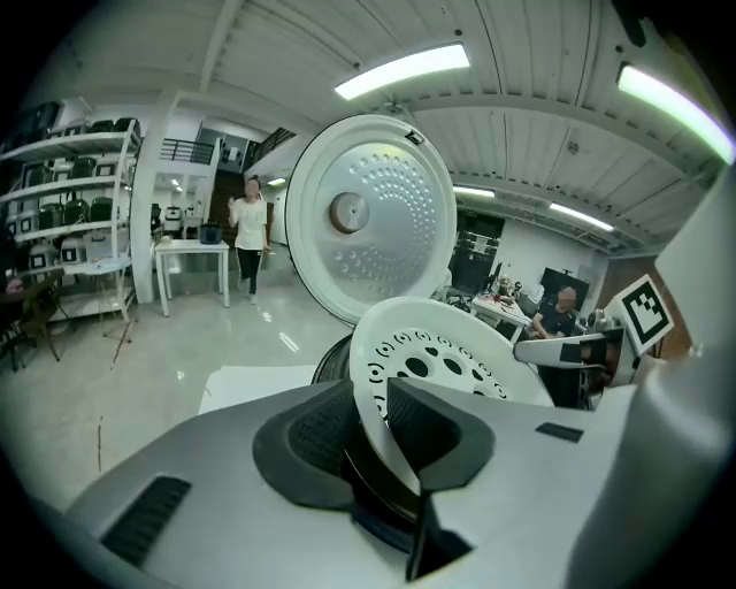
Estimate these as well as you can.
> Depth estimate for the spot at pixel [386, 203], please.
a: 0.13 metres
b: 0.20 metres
b
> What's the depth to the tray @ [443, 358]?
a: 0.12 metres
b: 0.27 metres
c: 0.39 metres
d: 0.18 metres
d
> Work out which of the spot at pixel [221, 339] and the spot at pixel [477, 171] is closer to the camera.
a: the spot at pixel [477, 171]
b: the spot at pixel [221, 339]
b
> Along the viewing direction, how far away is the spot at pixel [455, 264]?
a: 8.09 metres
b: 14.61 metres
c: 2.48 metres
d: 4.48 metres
d
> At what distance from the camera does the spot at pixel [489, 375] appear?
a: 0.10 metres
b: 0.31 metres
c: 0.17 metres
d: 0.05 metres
c
